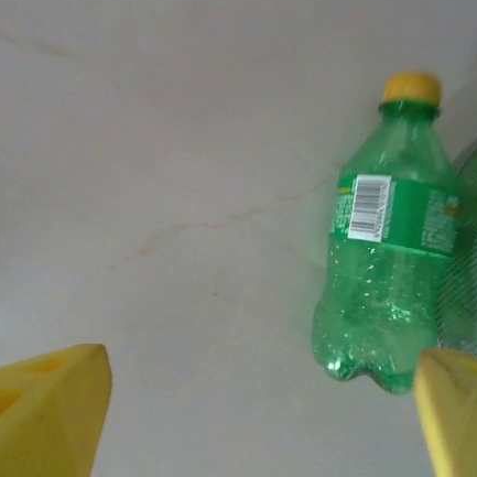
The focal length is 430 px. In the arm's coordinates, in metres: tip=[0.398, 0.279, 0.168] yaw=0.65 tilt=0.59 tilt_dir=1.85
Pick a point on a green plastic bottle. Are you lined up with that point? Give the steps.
Green plastic bottle: pixel (391, 235)
Going straight down, the gripper lands at: (200, 295)
Error right in the image: about 0.082 m
Error up in the image: about 0.032 m
Image right, in the arm's axes = (cos(yaw), sin(yaw)) = (cos(0.65), sin(0.65)) = (0.796, 0.605)
Image up, in the arm's axes = (-sin(yaw), cos(yaw)) = (-0.605, 0.796)
Move = error right * image right + error up * image up = 0.082 * (0.796, 0.605) + 0.032 * (-0.605, 0.796) = (0.046, 0.075) m
Target = tip + move = (0.398, 0.279) + (0.046, 0.075) = (0.444, 0.354) m
Distance to move = sqrt(0.046^2 + 0.075^2) = 0.088 m
Lined up (within 0.02 m)? 0.088 >= 0.02, so no
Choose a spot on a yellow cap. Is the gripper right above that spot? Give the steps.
Yellow cap: pixel (419, 86)
Going straight down, the gripper lands at: (200, 295)
Error right in the image: about 0.108 m
Error up in the image: about 0.111 m
Image right, in the arm's axes = (cos(yaw), sin(yaw)) = (cos(0.65), sin(0.65)) = (0.796, 0.605)
Image up, in the arm's axes = (-sin(yaw), cos(yaw)) = (-0.605, 0.796)
Move = error right * image right + error up * image up = 0.108 * (0.796, 0.605) + 0.111 * (-0.605, 0.796) = (0.019, 0.154) m
Target = tip + move = (0.398, 0.279) + (0.019, 0.154) = (0.417, 0.433) m
Distance to move = sqrt(0.019^2 + 0.154^2) = 0.155 m
Lined up (within 0.02 m)? 0.155 >= 0.02, so no
